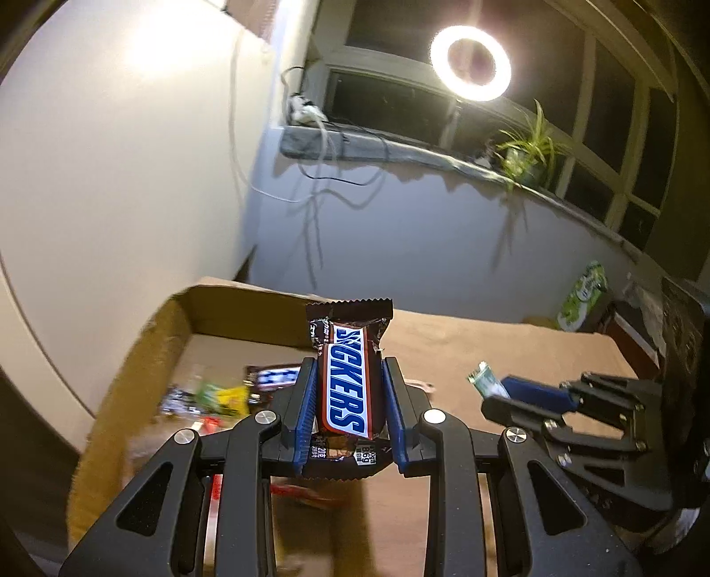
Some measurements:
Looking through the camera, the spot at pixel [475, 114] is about 43.6in away.
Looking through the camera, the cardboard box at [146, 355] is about 6.8in away.
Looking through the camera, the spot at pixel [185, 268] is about 13.6in away.
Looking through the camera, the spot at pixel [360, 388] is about 4.0in away.
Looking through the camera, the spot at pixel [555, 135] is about 43.9in away.
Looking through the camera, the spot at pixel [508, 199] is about 25.5in away.
